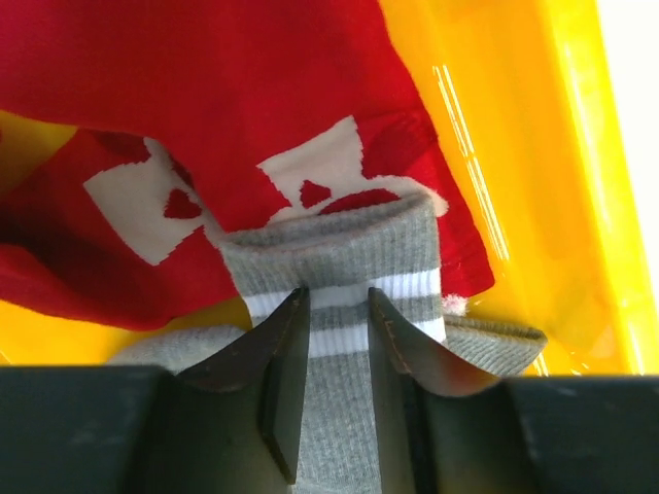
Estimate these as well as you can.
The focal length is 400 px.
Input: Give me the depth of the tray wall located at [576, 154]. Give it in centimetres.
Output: Depth: 9.2 centimetres.
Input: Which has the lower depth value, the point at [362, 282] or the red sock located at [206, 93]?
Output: It's the red sock located at [206, 93].
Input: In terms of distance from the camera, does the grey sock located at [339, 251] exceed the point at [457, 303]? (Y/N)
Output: N
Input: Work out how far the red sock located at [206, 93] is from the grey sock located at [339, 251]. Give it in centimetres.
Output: Just about 6.2 centimetres.
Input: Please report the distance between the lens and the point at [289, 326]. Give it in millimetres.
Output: Looks like 104 millimetres.
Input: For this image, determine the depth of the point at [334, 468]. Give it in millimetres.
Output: 159 millimetres from the camera.
